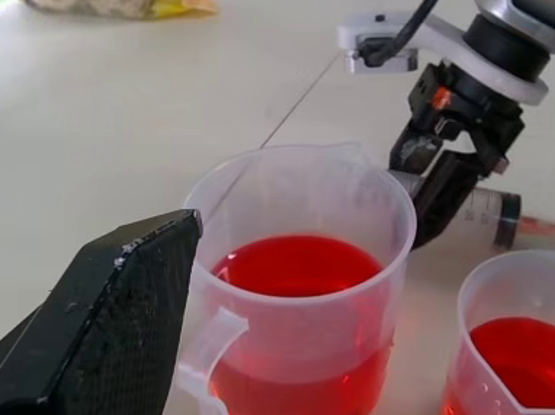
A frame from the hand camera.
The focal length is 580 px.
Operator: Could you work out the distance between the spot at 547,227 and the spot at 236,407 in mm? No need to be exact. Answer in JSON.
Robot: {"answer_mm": 228}
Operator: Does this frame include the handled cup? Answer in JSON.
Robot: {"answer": true}
